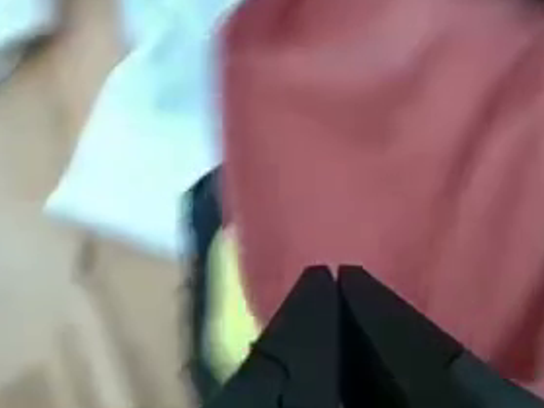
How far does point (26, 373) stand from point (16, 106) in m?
0.210

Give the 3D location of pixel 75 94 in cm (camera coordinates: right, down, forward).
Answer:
(-14.6, -8.1, 46.9)

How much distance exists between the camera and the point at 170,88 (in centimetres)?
40.6

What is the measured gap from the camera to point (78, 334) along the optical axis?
393 millimetres

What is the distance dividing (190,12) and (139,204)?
0.409ft

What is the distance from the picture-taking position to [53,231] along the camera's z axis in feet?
1.414

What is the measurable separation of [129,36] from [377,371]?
1.382 feet

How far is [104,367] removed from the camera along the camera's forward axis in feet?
1.235

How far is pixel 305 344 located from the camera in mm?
75

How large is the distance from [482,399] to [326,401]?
16 millimetres

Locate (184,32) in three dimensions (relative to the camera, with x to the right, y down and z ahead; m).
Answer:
(-0.055, -0.108, 0.396)

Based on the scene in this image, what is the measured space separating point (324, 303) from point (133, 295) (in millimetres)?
313

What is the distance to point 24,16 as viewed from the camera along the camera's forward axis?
0.487 meters

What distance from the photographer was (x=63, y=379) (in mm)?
385

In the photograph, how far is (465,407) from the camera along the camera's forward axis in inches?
2.45

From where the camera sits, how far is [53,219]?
0.435m

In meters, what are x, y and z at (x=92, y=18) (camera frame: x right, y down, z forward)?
(-0.139, -0.144, 0.490)
